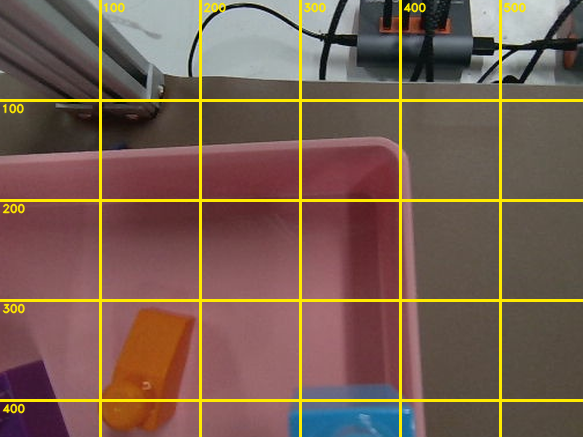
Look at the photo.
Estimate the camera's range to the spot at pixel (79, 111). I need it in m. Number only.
0.363
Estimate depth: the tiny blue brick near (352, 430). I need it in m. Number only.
0.140
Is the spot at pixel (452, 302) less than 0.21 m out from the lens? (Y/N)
N
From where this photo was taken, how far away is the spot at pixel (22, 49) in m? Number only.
0.270
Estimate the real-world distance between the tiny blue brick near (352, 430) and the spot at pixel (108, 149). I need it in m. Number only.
0.292
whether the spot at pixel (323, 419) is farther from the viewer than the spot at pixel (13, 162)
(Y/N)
N
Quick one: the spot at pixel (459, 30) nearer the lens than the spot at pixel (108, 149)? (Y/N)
N
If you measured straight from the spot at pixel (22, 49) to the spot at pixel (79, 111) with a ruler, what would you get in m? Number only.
0.094
